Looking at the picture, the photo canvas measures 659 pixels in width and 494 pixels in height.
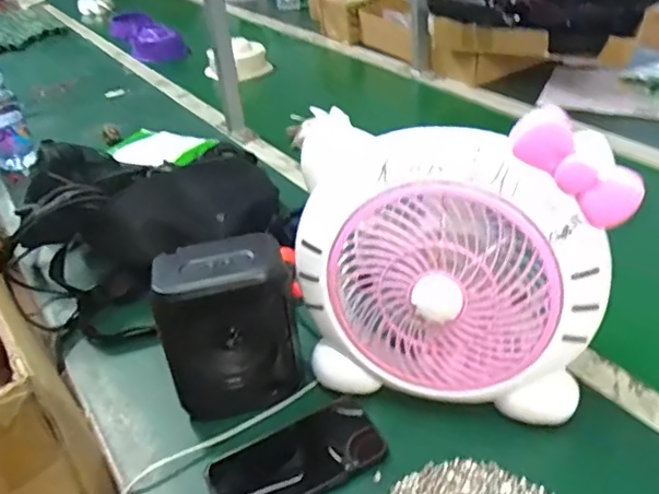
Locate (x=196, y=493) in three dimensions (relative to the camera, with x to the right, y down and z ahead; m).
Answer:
(-0.112, 0.208, 0.531)

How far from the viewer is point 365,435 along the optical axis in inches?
25.11

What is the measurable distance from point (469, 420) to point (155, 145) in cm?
70.8

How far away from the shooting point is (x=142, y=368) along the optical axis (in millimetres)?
700

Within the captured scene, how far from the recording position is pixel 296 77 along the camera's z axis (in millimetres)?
1739

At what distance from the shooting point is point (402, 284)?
49.9 cm

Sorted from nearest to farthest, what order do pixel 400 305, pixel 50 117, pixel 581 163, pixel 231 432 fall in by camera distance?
pixel 581 163 → pixel 400 305 → pixel 231 432 → pixel 50 117

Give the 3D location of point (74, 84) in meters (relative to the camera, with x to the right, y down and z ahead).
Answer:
(-0.523, -0.335, 1.276)

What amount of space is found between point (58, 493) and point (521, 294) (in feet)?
1.293

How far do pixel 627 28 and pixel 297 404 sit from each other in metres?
0.887

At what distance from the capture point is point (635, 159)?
3.096 feet

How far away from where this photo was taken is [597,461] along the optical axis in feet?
1.725

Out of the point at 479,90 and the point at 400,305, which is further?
the point at 479,90

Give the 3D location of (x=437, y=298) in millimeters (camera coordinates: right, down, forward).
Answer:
(86, 41, 490)

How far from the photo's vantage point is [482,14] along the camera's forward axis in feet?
3.345

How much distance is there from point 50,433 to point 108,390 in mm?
158

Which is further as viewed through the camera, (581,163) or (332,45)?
(332,45)

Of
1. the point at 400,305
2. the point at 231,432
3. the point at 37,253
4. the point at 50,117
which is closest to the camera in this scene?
the point at 400,305

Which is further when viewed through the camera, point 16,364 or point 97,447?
point 97,447

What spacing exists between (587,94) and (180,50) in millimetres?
895

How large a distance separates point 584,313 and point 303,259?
23.4cm

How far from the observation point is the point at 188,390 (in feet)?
1.880

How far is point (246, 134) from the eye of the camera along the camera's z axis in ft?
3.486
